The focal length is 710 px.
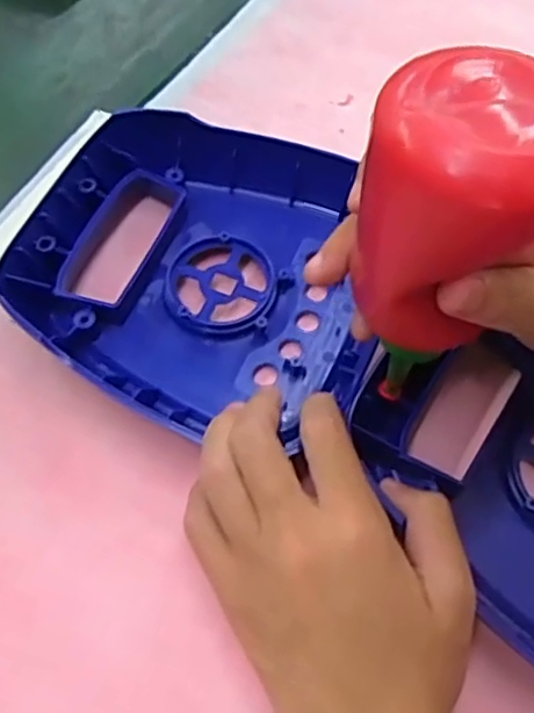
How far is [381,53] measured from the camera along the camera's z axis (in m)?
0.453

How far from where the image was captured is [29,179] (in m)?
0.410

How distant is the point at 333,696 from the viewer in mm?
252

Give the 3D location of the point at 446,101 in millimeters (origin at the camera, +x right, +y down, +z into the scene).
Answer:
(50, -71, 187)

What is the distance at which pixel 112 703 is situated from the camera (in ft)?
0.957

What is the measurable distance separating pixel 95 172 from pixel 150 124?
39 millimetres

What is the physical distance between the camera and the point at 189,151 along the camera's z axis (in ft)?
1.266

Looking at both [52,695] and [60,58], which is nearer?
[52,695]

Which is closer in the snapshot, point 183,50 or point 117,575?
point 117,575

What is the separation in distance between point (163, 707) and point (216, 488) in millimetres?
89

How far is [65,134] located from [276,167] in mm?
139

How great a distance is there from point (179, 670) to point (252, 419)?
0.105 metres

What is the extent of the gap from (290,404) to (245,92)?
0.213m

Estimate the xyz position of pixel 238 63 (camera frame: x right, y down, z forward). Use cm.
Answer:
(-1.9, -19.4, 45.1)

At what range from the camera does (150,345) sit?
1.166 ft

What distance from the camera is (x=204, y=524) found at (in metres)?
0.280

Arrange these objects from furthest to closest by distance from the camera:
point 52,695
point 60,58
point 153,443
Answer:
1. point 60,58
2. point 153,443
3. point 52,695

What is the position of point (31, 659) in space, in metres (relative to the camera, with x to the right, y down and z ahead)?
(-0.092, 0.118, 0.298)

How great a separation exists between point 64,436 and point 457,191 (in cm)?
22.3

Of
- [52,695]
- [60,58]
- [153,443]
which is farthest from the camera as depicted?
[60,58]

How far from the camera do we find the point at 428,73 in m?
0.194

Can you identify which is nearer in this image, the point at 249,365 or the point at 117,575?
the point at 117,575

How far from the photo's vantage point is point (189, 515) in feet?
0.943
